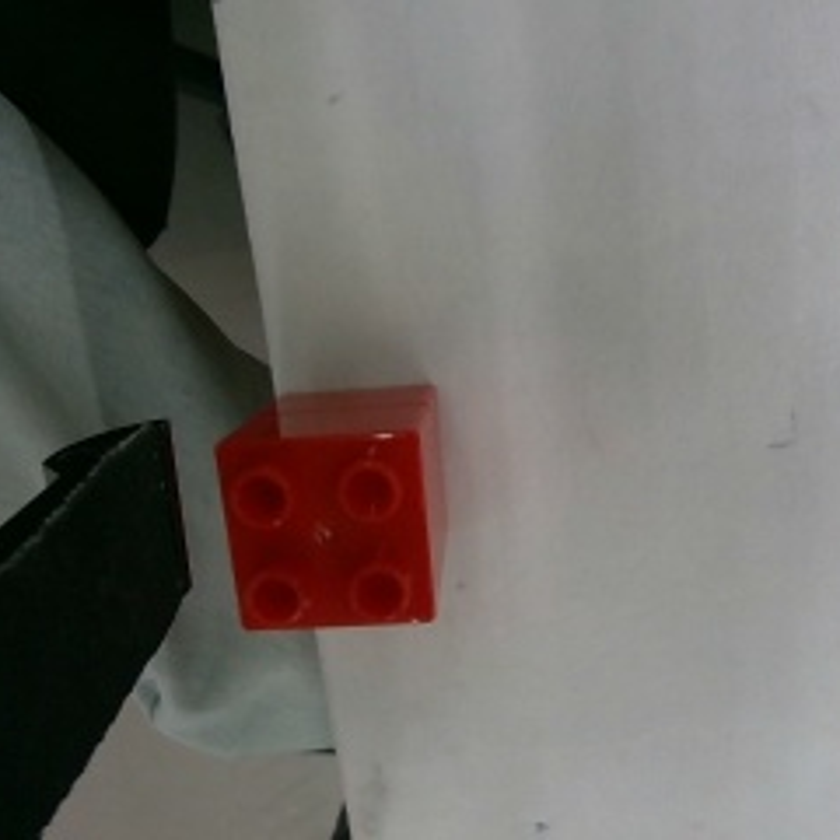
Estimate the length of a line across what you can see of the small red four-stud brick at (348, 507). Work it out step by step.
True size: about 3.3 cm
Edge pixels: (224, 514), (437, 503)
Size in the image = sqrt((437 - 224)^2 + (514 - 503)^2) = 213 px
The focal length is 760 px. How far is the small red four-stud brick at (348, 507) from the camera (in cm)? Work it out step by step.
Distance from the camera = focal length * true size / size in the image = 760 * 3.3 / 213 = 11.8 cm
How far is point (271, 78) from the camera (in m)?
0.141
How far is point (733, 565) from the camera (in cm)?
16.3
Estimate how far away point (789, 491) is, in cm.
16.0
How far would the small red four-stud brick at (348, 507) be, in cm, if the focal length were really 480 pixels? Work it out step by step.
Distance from the camera = focal length * true size / size in the image = 480 * 3.3 / 213 = 7.4 cm
